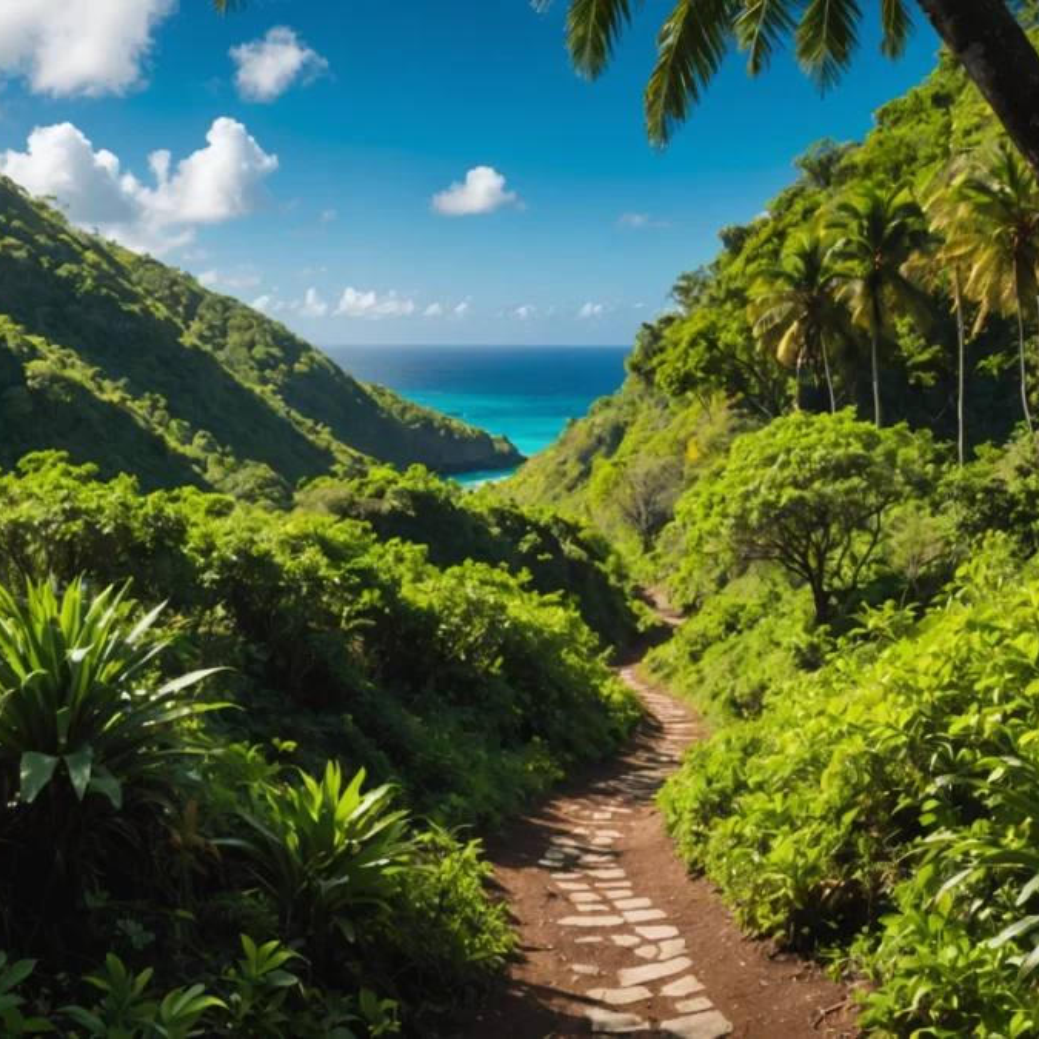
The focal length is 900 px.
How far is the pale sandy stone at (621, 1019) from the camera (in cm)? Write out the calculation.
Opposite edges: (587, 1017), (649, 1024)
True size ≈ 29.9 cm
Size in pixels = √((649 − 587)² + (1024 − 1017)²) = 62 px
Distance from the camera = focal length × true size ÷ size in pixels = 900 × 29.9 ÷ 62 = 434.0 cm
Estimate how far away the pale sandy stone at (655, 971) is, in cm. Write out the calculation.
Opposite edges: (618, 979), (692, 963)
True size ≈ 41.3 cm
Size in pixels = √((692 − 618)² + (979 − 963)²) = 76 px
Distance from the camera = focal length × true size ÷ size in pixels = 900 × 41.3 ÷ 76 = 489.1 cm
